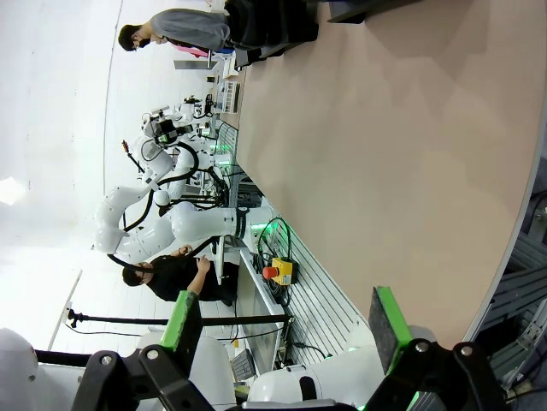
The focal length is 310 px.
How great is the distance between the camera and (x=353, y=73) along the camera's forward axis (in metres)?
0.45

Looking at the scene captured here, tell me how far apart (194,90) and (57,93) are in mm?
2105

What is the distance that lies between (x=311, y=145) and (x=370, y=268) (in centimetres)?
28.4

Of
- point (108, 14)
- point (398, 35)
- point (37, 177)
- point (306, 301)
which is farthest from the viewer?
point (37, 177)

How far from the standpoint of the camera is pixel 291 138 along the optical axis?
2.286 ft

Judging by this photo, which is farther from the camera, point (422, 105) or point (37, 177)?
point (37, 177)

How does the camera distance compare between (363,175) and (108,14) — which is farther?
(108,14)

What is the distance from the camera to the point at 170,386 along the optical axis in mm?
83

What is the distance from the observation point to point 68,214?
13.083 feet

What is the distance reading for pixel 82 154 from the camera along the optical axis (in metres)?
3.86

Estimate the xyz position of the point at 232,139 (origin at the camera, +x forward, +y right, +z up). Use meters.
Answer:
(2.288, -0.344, 0.539)

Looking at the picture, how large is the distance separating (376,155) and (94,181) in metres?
4.62

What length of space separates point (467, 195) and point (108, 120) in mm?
4626

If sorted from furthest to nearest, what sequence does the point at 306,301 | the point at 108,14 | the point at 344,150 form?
the point at 108,14 → the point at 306,301 → the point at 344,150

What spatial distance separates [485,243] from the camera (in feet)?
0.76

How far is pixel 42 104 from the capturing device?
3.43 m

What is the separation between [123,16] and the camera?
3.47m

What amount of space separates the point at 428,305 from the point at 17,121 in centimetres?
528.3

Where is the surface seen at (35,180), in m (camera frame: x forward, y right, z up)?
(3.682, -3.678, 0.472)

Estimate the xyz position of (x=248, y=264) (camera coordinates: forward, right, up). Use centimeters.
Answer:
(137.3, -13.1, -23.6)

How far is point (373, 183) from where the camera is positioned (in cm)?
40.2

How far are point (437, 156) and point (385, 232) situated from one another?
12.1cm

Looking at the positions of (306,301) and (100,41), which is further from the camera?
(100,41)
